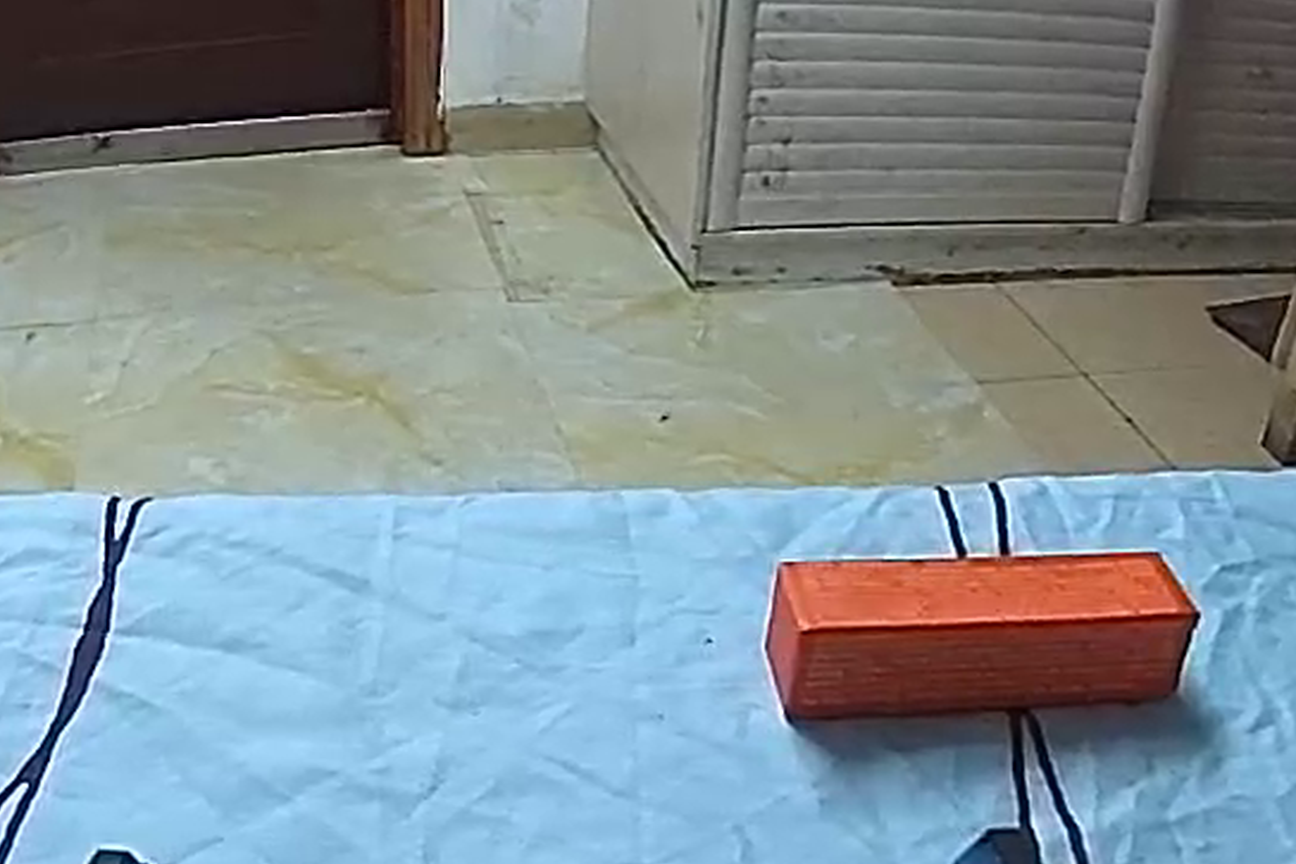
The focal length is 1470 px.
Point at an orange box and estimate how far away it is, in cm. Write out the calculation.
Pixel: (1035, 631)
Edges: (980, 561), (985, 711)
Apparent size = √((985 − 980)² + (711 − 561)²) = 150 px
True size ≈ 3.1 cm
Distance = focal length × true size / apparent size = 1470 × 3.1 / 150 = 30.4 cm
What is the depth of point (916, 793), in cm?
28.0
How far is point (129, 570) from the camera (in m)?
0.33
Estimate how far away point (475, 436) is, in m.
1.79
